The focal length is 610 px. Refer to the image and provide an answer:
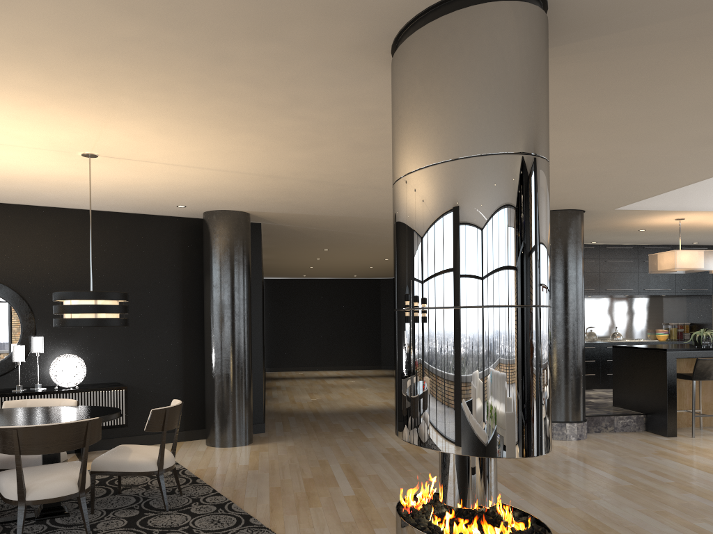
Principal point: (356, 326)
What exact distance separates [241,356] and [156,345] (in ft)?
3.51

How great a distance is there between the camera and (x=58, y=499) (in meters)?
3.97

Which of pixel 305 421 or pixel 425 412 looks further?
pixel 305 421

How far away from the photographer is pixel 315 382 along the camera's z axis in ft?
48.4

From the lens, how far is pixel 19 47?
113 inches

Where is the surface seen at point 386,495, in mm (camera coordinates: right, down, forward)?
(249, 1398, 5059)

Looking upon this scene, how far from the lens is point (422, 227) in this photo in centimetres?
260

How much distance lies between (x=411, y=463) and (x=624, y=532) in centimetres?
242

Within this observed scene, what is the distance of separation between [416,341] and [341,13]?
1.42 m

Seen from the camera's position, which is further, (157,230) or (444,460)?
(157,230)

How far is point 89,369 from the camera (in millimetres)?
6939

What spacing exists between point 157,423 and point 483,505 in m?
2.84

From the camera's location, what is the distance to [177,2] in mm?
2491

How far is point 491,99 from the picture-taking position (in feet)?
7.83

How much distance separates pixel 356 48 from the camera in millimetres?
2926

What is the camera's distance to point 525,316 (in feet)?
7.85

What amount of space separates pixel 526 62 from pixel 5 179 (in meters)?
4.87

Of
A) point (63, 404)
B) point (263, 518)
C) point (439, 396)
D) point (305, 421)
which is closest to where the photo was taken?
point (439, 396)

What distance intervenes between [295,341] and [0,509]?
1338 cm

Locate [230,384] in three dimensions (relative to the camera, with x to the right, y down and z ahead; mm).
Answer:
(-1447, 681, 7076)

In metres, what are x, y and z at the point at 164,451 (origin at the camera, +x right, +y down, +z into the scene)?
(-1.46, 0.96, 4.68)

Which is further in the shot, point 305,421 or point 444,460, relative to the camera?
point 305,421

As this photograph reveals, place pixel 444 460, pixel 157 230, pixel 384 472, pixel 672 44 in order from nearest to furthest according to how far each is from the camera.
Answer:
pixel 444 460 → pixel 672 44 → pixel 384 472 → pixel 157 230
